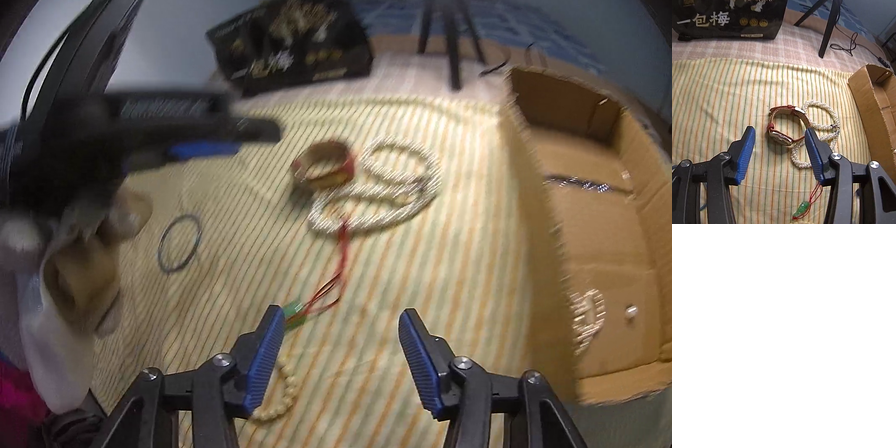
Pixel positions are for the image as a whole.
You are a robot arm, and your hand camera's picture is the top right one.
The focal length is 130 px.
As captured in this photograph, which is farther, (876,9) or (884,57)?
(876,9)

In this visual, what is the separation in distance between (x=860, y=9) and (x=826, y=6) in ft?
3.980

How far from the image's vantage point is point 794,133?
0.202 metres

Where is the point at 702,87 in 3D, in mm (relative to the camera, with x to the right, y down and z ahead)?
(-126, -34, 180)

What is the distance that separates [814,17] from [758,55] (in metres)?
0.304

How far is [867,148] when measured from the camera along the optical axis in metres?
0.231

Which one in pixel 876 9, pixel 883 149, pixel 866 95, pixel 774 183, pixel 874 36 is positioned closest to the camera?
pixel 774 183

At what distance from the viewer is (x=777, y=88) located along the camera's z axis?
22.0 cm

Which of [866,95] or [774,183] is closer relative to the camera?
[774,183]

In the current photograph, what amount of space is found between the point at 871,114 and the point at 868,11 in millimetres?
1871

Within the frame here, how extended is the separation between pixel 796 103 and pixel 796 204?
6.31 inches

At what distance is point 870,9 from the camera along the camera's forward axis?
111.0 centimetres

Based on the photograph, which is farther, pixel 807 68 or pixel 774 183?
pixel 807 68

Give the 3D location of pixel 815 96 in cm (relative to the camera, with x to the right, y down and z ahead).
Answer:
(5.7, -2.7, 23.8)

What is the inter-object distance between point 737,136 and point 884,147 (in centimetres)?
24.7

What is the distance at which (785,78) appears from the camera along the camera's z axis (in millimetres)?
232

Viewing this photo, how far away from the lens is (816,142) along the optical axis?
3.89 inches

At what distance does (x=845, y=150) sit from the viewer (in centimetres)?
21.5

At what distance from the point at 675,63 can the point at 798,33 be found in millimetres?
295

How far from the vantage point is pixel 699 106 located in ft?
0.557

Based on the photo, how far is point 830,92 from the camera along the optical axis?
251 millimetres

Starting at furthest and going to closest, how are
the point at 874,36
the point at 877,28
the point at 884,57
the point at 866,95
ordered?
the point at 874,36 > the point at 877,28 > the point at 884,57 > the point at 866,95

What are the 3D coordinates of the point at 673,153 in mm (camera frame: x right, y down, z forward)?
(-150, 64, 134)
